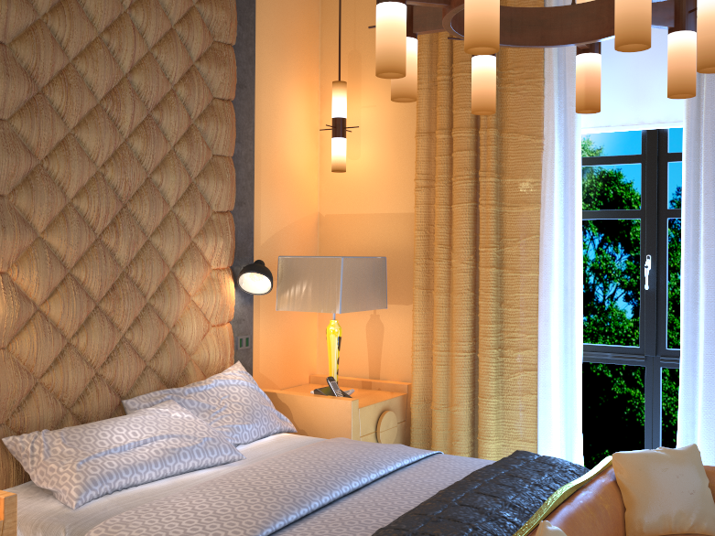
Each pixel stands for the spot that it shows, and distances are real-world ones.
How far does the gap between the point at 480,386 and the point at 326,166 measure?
1.71 metres

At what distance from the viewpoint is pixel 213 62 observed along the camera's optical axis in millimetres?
4145

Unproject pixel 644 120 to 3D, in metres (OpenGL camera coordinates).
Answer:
(1.54, 0.79, -4.28)

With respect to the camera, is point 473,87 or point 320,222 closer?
point 473,87

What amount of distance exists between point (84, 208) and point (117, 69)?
0.64 metres

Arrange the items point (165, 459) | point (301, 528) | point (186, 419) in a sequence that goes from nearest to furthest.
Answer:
point (301, 528) → point (165, 459) → point (186, 419)

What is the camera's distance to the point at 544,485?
2.98 meters

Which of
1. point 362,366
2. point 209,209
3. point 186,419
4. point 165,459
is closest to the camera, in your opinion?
point 165,459

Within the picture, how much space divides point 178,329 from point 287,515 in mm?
1516

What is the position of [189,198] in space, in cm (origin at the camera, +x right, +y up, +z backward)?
(-82, 34, -403)

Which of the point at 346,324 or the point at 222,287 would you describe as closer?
the point at 222,287

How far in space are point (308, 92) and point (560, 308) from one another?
2.05 meters

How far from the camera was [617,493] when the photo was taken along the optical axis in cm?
304

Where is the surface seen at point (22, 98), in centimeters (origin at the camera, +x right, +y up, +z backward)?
(-131, 67, -324)

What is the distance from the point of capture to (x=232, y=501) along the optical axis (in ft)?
9.18

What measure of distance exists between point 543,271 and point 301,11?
218 cm

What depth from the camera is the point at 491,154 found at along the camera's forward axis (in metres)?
4.29

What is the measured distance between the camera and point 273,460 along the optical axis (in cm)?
328

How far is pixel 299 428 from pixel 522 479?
163 cm

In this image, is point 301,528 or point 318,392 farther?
point 318,392

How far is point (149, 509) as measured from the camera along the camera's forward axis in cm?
280

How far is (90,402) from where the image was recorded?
139 inches

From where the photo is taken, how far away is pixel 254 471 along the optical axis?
3112mm
